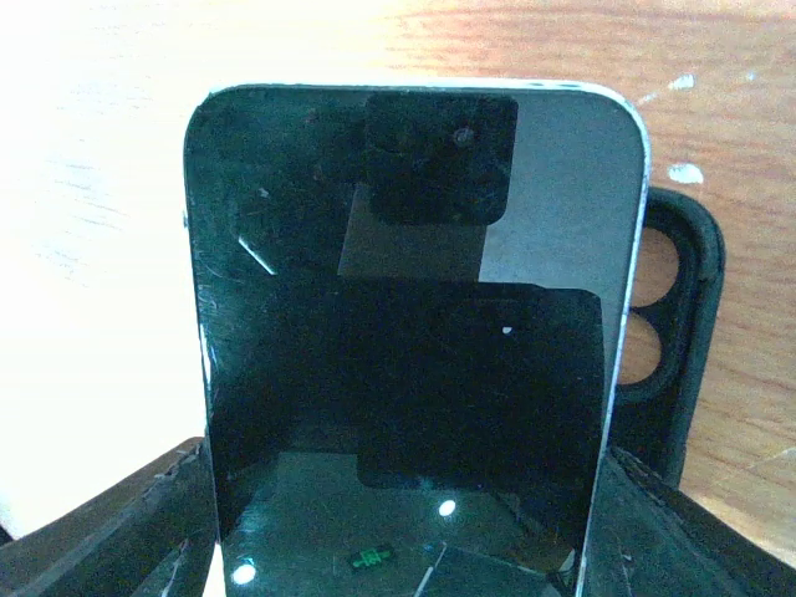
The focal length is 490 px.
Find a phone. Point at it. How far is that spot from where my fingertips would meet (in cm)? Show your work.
Where the fingertips would meet: pixel (405, 462), depth ≈ 9.6 cm
Phone: pixel (413, 249), depth ≈ 7.7 cm
Ahead = object depth − fingertip depth = 7.7 − 9.6 = -1.9 cm
Right of the fingertips ≈ 0.1 cm
Down from the fingertips ≈ -4.0 cm
Distance = √(ahead² + right² + down²) = √((-1.9)² + 0.1² + (-4.0)²) = 4.4 cm
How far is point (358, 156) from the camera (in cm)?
7.3
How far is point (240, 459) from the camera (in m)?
0.087
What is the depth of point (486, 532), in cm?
8.9
